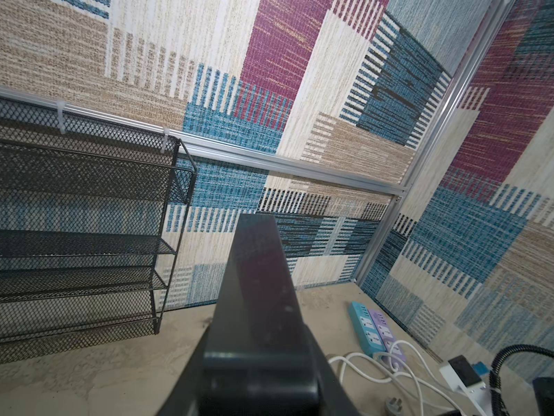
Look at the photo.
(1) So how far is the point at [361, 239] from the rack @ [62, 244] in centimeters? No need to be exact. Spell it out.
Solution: Eighty-four centimetres.
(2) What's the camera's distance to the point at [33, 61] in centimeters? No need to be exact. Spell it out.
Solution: Twenty-four centimetres.
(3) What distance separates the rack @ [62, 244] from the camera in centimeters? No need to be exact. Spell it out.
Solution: Thirty-four centimetres.
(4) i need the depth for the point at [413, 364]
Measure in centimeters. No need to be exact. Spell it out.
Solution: Sixty-eight centimetres.
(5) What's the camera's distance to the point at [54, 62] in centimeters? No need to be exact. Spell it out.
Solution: Twenty-five centimetres.
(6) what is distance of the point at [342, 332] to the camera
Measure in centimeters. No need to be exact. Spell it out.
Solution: Sixty-eight centimetres.
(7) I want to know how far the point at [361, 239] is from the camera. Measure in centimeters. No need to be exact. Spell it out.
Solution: Eighty-nine centimetres.
